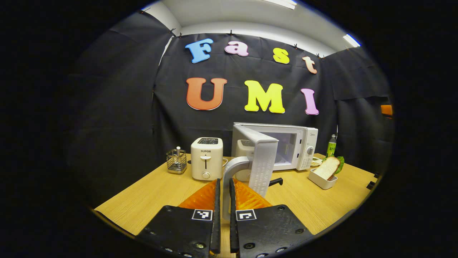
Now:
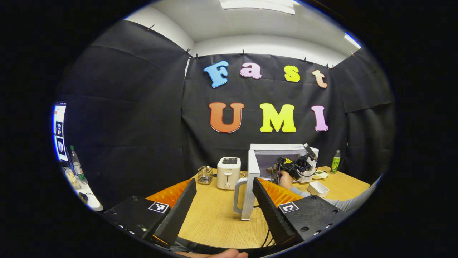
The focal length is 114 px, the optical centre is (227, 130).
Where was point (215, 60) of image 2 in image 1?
[199, 38]
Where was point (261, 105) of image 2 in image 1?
[246, 82]
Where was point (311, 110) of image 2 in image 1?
[300, 92]
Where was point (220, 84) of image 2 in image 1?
[201, 60]
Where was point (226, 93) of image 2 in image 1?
[207, 69]
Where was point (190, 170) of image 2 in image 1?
[161, 155]
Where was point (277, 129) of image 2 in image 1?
[263, 109]
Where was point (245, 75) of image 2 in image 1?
[231, 52]
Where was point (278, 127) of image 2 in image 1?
[265, 107]
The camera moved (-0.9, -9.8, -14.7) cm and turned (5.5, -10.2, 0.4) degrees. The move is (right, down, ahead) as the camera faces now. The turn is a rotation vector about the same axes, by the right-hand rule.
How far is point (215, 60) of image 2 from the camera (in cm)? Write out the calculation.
Same point in image 1: (199, 38)
Lens distortion: too large to triangulate
Depth ≈ 102.3 cm
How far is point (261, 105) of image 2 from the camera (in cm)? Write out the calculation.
Same point in image 1: (246, 82)
Lens distortion: too large to triangulate
Depth ≈ 97.0 cm
